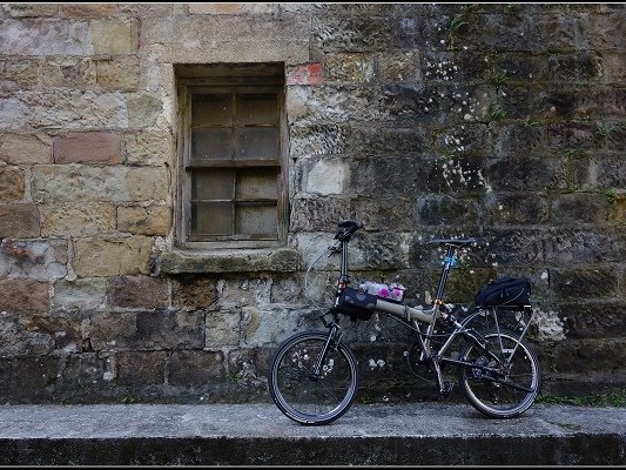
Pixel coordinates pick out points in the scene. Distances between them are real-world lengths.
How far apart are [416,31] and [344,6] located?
23.0 inches

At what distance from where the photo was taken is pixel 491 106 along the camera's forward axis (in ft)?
16.3

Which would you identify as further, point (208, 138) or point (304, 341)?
point (208, 138)

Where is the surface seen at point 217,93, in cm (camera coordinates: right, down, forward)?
(-77, -115, 522)

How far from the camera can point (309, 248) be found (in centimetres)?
485

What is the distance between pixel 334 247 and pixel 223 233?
3.43ft

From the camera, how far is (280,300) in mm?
4842

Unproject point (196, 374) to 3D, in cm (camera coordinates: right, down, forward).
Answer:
(-87, 104, 480)

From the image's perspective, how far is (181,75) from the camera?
16.7ft

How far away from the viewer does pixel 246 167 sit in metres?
5.12

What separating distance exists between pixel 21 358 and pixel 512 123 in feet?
13.4

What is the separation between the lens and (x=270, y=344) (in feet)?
15.8

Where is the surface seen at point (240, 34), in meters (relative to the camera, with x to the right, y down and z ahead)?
(-0.56, -1.53, 4.91)

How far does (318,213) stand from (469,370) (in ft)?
5.13

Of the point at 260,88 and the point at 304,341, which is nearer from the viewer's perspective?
the point at 304,341

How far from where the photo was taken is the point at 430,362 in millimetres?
4437

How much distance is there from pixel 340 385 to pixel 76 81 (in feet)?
9.93

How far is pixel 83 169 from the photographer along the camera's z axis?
4.83 m

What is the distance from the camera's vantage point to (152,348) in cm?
479

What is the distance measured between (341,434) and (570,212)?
2.46 meters
